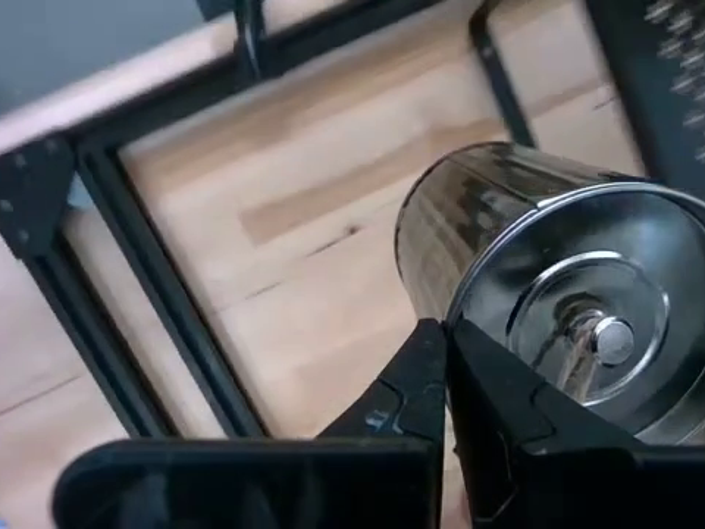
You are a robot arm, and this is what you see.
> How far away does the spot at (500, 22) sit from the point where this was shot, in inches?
12.7 in
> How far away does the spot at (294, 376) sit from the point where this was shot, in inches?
13.8 in
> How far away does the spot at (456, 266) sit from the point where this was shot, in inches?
4.2 in
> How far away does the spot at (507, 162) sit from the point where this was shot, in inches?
5.1 in
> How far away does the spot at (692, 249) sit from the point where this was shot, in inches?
4.5 in
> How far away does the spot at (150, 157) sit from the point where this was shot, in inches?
13.2 in
